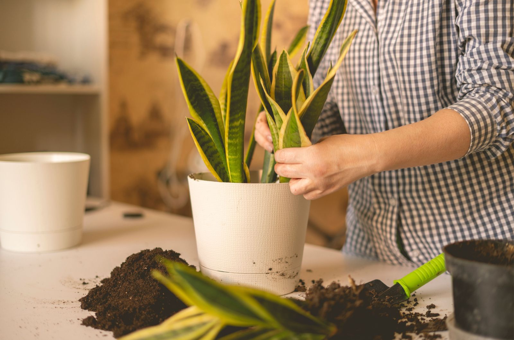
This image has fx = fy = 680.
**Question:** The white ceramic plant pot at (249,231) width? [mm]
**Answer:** roughly 177 mm

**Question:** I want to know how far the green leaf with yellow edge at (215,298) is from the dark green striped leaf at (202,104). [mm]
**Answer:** That's roughly 361 mm.

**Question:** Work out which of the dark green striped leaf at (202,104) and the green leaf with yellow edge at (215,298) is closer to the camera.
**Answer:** Should be the green leaf with yellow edge.

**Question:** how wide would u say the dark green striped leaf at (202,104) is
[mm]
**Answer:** It measures about 45 mm.

